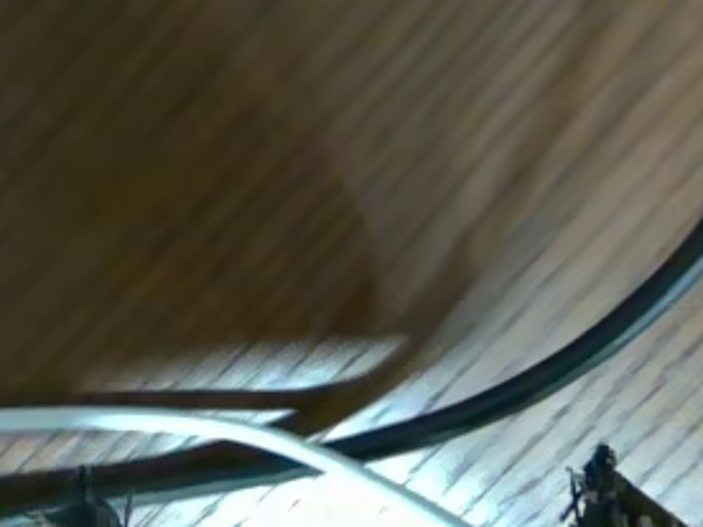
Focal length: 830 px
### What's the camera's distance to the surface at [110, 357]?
11.9 cm

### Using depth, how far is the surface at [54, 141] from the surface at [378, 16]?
4.8 cm

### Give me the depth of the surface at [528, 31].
12.2 cm

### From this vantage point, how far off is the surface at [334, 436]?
12.8 cm

